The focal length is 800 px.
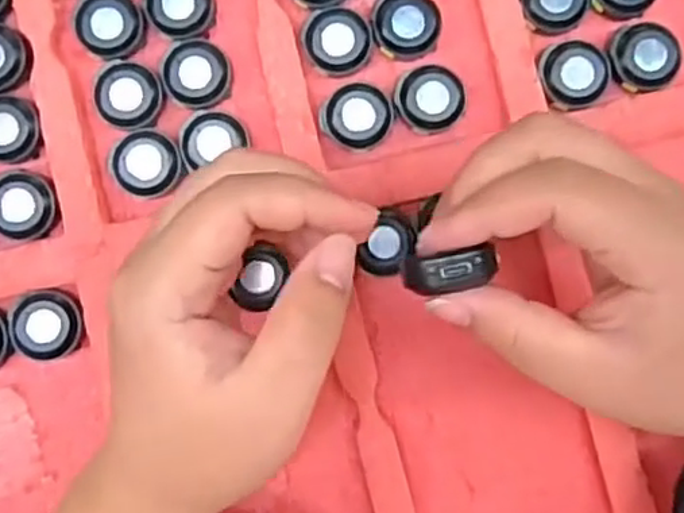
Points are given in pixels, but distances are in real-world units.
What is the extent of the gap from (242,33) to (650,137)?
18.3 cm

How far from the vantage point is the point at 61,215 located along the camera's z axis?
342 millimetres

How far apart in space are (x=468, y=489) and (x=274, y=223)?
182 mm

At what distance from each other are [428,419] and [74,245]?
0.555ft

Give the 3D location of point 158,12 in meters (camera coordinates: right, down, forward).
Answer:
(-0.079, -0.105, 0.333)

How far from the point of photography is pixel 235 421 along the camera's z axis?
9.02 inches

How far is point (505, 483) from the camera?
36.0 cm

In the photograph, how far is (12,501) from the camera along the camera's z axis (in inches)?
13.96

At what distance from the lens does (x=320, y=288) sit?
226 millimetres

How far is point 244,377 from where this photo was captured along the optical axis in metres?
0.227

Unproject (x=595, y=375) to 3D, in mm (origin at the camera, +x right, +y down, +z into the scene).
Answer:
(73, 34, 237)

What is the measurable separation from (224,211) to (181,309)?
3.0cm

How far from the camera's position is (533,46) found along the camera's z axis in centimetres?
33.8

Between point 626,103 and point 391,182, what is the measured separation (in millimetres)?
107

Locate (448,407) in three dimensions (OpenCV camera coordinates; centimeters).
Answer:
(4.6, 6.4, 35.9)

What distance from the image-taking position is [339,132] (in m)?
0.336

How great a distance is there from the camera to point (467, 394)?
1.177ft

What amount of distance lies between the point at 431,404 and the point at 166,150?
0.518ft
